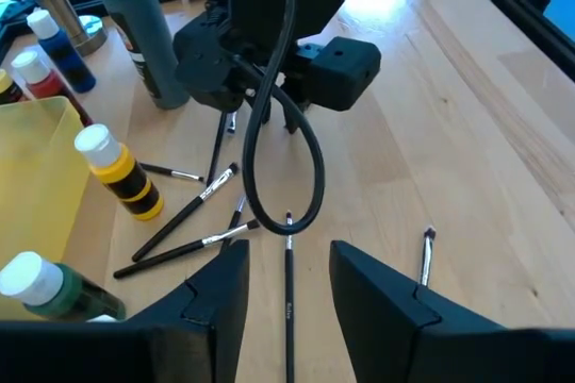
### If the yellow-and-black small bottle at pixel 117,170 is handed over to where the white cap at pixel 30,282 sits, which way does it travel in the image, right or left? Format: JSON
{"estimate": "left"}

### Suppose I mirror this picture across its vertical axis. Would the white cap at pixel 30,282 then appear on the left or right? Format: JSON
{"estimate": "right"}

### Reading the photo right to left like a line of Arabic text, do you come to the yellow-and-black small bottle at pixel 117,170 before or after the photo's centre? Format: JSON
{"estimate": "after"}

